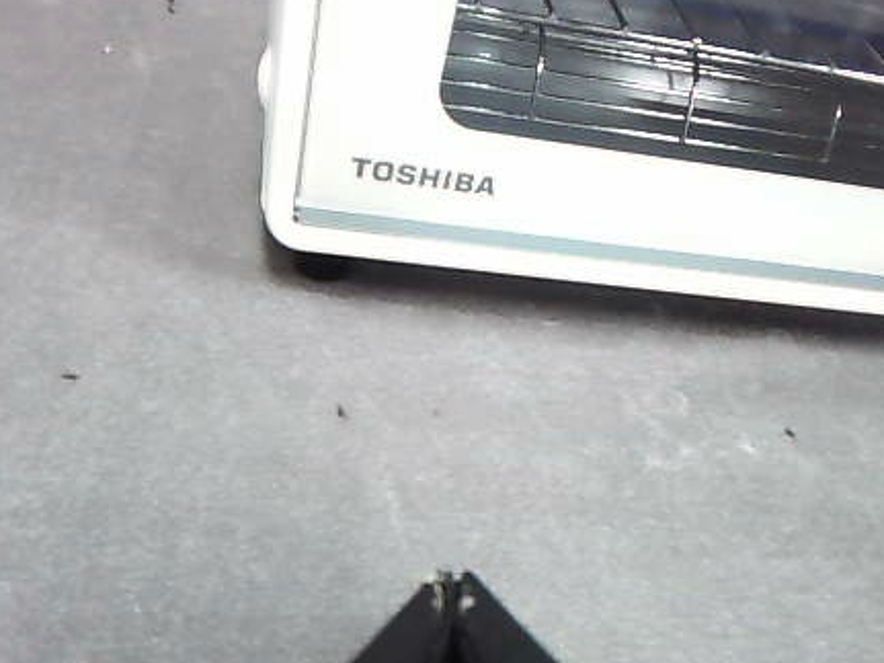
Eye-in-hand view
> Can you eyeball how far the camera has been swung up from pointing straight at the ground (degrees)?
52
